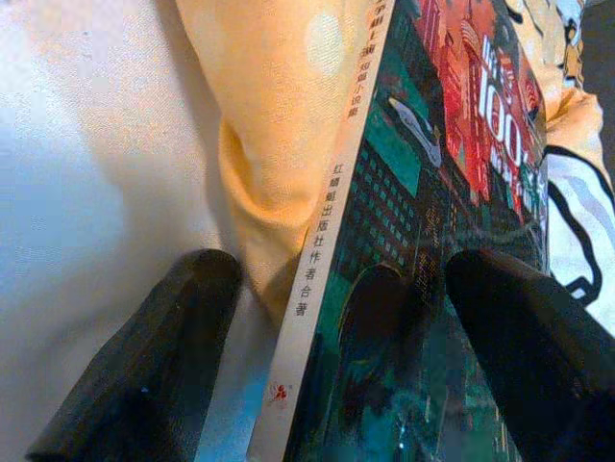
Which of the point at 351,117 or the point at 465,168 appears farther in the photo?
the point at 465,168

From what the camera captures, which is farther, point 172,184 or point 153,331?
point 172,184

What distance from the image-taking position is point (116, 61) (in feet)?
0.28

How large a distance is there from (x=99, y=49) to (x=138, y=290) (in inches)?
2.08

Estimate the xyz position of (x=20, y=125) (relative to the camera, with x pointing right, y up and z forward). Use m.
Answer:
(-0.056, 0.020, 0.074)

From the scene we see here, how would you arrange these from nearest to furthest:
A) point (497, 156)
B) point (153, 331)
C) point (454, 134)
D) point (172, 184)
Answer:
point (153, 331)
point (172, 184)
point (454, 134)
point (497, 156)

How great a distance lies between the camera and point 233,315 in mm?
101

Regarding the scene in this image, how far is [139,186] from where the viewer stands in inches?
3.50

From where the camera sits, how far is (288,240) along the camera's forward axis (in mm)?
92

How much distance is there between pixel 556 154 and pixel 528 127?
0.189ft

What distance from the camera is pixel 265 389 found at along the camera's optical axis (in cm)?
7.3

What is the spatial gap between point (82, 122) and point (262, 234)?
1.77 inches

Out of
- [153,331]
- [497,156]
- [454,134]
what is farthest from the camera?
[497,156]

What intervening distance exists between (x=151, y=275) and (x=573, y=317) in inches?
3.32

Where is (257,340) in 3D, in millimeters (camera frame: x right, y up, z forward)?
(-15, -30, 108)

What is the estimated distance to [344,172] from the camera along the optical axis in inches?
3.53

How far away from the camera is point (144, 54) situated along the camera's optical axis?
89mm

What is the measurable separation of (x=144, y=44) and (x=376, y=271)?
0.246 feet

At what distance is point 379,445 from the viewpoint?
0.280 feet

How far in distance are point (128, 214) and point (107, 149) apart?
15 mm

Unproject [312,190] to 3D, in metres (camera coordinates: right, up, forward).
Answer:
(0.000, 0.010, 0.090)

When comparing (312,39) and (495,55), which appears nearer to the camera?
(312,39)

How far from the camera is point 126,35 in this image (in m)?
0.09
